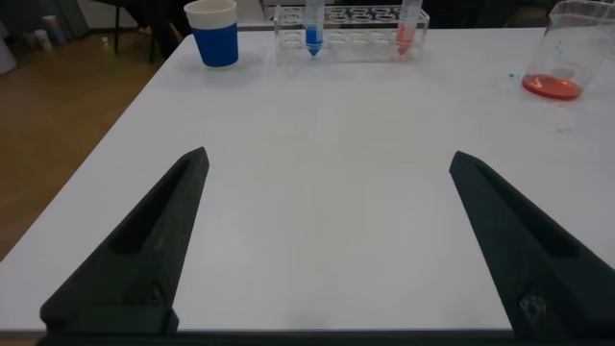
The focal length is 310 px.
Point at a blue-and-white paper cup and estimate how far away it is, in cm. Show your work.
Pixel: (221, 49)
Edges: (193, 34), (236, 32)
Span in the image = sqrt((236 - 193)**2 + (34 - 32)**2) = 43 px
True span ~ 6.4 cm
Depth = focal length * true span / span in the image = 310 * 6.4 / 43 = 46.1 cm
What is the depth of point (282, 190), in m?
0.31
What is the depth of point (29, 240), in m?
0.27
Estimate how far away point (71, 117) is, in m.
1.74
